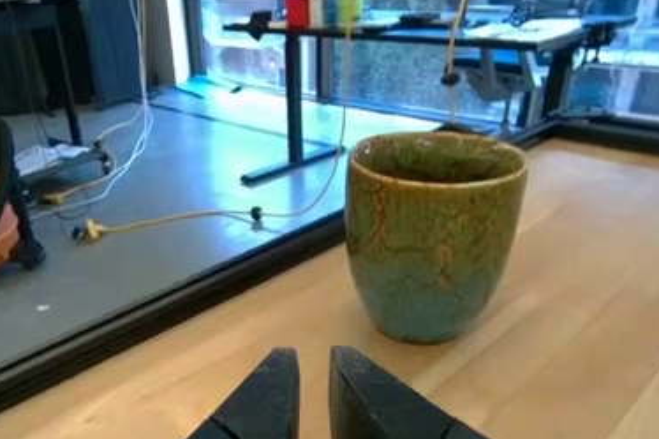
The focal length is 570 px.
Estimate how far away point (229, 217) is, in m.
2.889
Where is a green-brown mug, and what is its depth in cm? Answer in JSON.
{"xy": [451, 200], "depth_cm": 29.0}
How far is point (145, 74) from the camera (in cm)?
500.8
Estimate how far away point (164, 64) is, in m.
5.296
